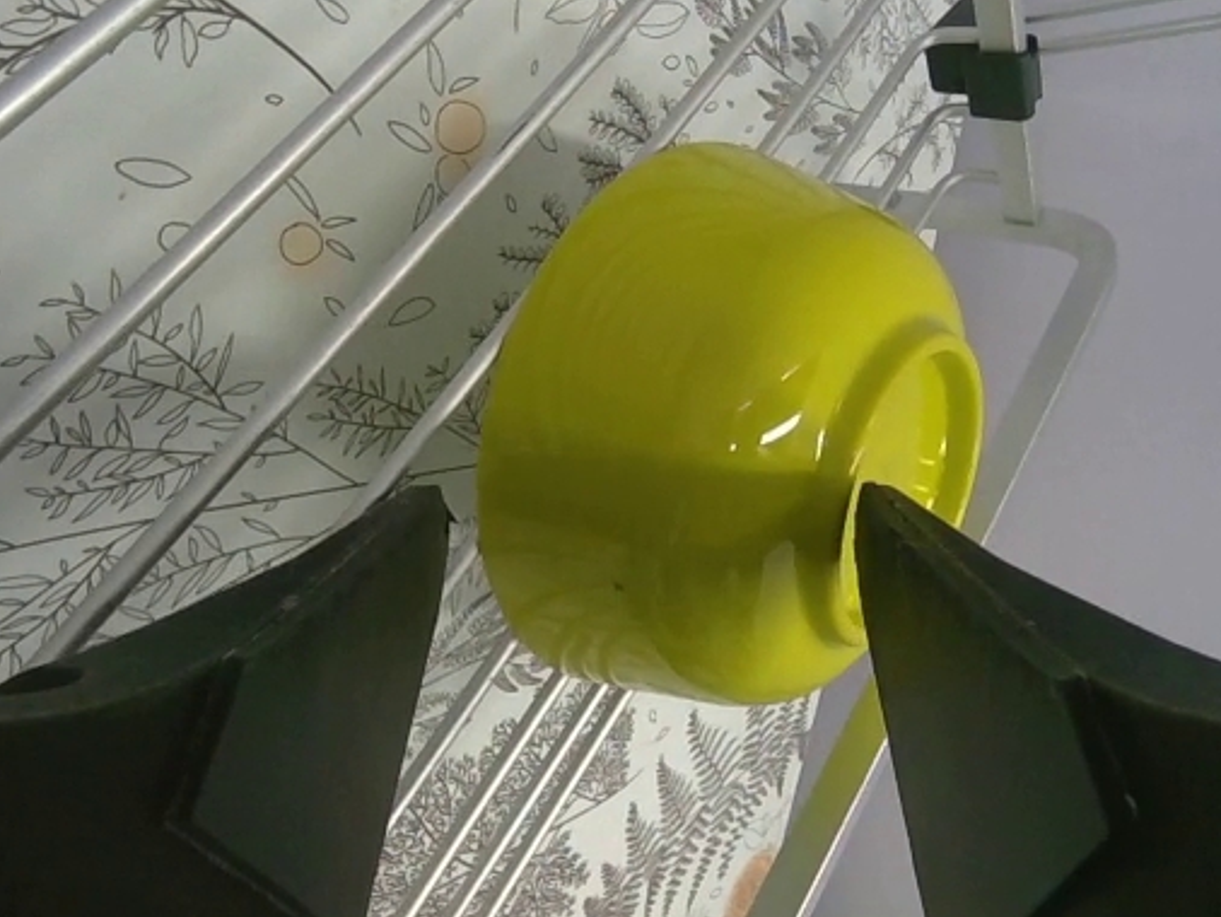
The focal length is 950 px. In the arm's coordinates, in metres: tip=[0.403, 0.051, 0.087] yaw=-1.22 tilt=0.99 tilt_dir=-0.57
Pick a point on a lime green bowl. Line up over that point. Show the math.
Lime green bowl: at (705, 423)
Where the gripper would land: (648, 506)
Offset right in the picture ≈ 0.001 m
Offset up in the picture ≈ 0.015 m
Picture right, in the arm's axes = (cos(yaw), sin(yaw)) = (cos(-1.22), sin(-1.22)) = (0.344, -0.939)
Picture up, in the arm's axes = (-sin(yaw), cos(yaw)) = (0.939, 0.344)
Move = offset right × picture right + offset up × picture up = 0.001 × (0.344, -0.939) + 0.015 × (0.939, 0.344) = (0.014, 0.004) m
New position = tip + move = (0.403, 0.051) + (0.014, 0.004) = (0.417, 0.055) m
Distance to move = √(0.014² + 0.004²) = 0.015 m
Lined up already (within 0.02 m)? 0.015 < 0.02, so yes
